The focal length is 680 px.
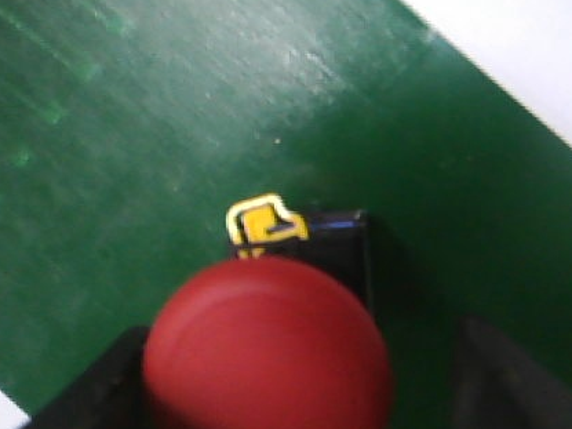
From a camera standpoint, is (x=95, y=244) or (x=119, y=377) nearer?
(x=119, y=377)

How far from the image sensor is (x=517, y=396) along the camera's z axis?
0.284ft

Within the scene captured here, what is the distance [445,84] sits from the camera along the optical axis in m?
0.162

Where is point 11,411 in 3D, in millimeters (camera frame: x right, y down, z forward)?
(-106, 76, 270)

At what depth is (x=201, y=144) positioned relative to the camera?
173 mm

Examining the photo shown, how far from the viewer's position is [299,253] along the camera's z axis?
0.145 metres

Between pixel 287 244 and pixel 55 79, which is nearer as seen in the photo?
pixel 287 244

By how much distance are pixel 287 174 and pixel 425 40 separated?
1.84 inches

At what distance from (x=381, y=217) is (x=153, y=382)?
8.6 cm

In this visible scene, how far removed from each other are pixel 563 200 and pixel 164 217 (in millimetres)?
99

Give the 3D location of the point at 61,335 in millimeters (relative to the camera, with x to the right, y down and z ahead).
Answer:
(-60, 32, 185)

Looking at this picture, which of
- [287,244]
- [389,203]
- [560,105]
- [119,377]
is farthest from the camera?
[560,105]

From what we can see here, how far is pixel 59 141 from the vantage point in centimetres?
17.7

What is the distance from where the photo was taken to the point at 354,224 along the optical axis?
0.147 meters

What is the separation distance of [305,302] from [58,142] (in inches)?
4.09

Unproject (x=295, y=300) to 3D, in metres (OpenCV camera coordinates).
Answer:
(0.001, 0.013, 0.100)

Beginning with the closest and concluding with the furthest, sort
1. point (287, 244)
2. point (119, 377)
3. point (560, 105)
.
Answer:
point (119, 377) → point (287, 244) → point (560, 105)

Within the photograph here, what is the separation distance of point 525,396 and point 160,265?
11.2 cm

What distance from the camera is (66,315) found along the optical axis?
0.184 m

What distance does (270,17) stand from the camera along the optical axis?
16.6cm

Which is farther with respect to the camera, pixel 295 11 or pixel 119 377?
pixel 295 11

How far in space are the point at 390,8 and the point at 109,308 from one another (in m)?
0.105

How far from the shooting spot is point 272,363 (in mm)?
98
